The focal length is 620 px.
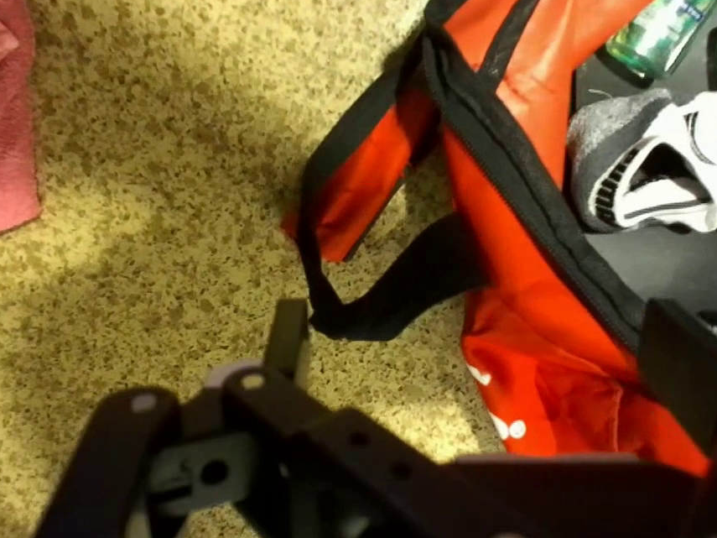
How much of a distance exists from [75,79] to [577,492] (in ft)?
1.101

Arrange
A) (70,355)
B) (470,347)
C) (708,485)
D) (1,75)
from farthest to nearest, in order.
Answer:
(70,355) → (1,75) → (470,347) → (708,485)

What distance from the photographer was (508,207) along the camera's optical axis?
249 millimetres

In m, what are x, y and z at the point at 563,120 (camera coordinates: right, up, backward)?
(0.097, 0.070, -0.289)

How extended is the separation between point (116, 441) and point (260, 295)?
263 mm

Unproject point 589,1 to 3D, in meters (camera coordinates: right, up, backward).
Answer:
(0.106, 0.123, -0.279)

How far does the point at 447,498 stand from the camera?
0.077m

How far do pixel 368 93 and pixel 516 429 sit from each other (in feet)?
0.600

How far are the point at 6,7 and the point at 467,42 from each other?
0.223 meters

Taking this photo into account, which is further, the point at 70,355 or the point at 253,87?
the point at 70,355

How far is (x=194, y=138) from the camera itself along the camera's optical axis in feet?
1.112

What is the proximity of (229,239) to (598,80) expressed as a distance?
0.712 ft

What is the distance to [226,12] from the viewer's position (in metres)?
0.323

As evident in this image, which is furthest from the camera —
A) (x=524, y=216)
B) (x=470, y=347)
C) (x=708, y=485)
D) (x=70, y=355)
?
(x=70, y=355)

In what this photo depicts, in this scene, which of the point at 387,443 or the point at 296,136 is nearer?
the point at 387,443

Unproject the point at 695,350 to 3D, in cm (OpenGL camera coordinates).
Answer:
(7.4, -1.8, -13.4)

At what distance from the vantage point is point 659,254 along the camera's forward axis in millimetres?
343

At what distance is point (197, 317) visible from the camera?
363mm

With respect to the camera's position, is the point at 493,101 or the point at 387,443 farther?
the point at 493,101

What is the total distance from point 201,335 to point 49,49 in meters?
0.177

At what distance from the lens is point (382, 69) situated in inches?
12.89

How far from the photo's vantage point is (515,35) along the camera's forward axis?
0.276m

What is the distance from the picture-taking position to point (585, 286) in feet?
0.779
